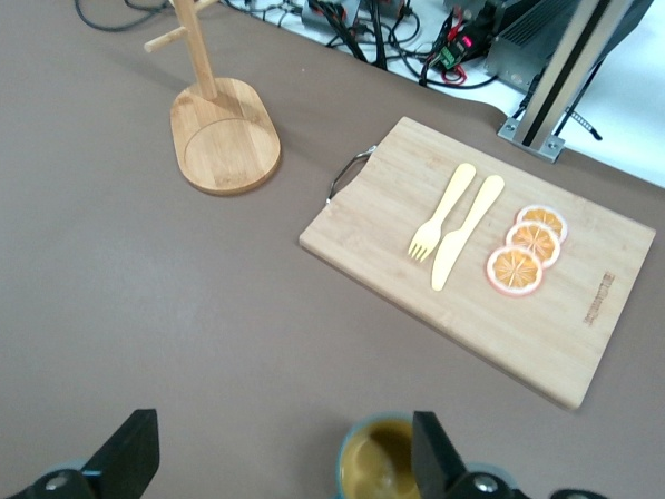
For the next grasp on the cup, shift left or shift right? Going by the photo, right.
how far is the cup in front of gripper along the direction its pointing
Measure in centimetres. Roughly 14.0 centimeters ahead of the tips.
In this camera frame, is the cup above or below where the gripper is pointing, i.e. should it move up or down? It's down.
